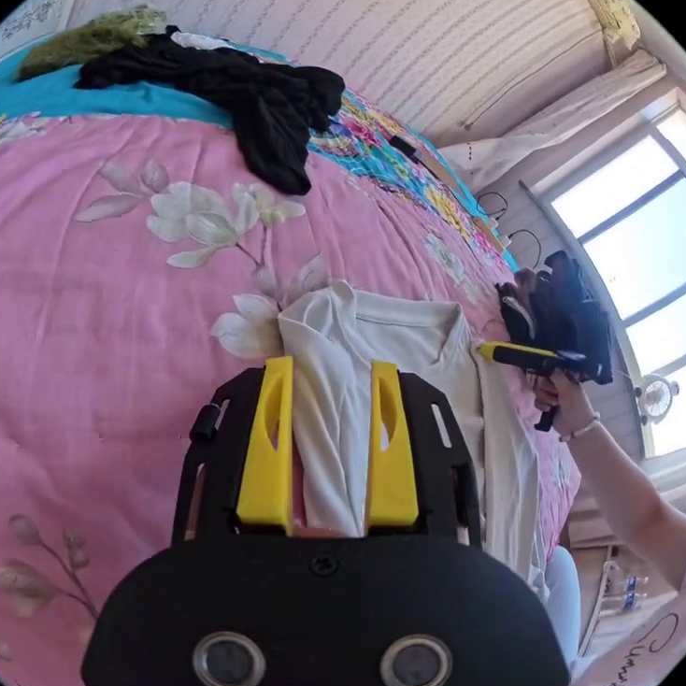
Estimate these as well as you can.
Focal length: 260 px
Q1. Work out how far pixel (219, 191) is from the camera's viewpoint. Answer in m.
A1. It's roughly 0.245 meters from the lens.

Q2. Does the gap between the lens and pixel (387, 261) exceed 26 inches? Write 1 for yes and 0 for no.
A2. 0

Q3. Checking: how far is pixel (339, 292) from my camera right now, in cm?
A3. About 27.4 centimeters from the camera.

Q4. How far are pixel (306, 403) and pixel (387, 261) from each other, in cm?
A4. Somewhere around 26.1 centimeters.

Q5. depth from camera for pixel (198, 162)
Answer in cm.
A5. About 24.4 centimeters from the camera.

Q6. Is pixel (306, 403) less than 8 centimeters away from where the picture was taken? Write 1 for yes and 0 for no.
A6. 0

